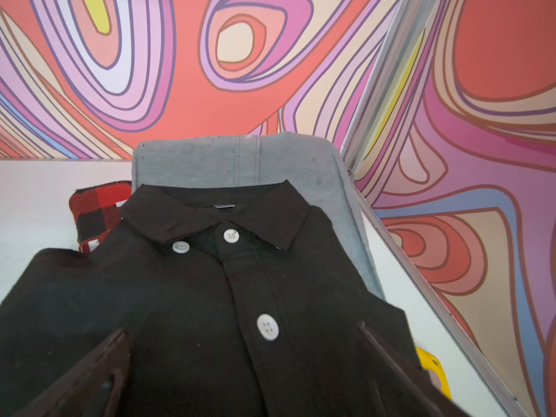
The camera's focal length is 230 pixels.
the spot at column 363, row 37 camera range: 41.4 centimetres
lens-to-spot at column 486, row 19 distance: 31.9 centimetres
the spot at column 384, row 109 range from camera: 47.1 centimetres
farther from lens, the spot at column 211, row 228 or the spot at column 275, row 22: the spot at column 275, row 22
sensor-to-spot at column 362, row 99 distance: 47.8 centimetres
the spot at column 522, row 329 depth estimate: 29.8 centimetres
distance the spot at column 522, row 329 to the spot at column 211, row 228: 35.7 centimetres
